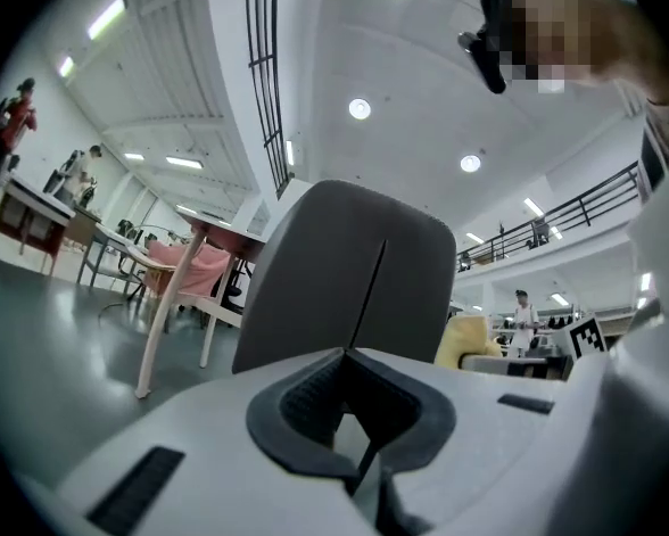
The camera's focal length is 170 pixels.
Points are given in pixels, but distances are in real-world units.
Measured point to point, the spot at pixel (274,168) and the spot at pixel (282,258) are 4.34 metres apart.
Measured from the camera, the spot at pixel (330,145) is 5.27 metres away.
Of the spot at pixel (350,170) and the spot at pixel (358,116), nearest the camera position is the spot at pixel (358,116).
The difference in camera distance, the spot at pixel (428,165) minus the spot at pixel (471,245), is -2.22 metres.
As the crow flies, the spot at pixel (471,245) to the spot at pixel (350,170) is 6.59 metres.
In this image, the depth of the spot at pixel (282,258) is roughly 0.27 metres.
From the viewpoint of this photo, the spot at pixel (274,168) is 3.67 metres away.
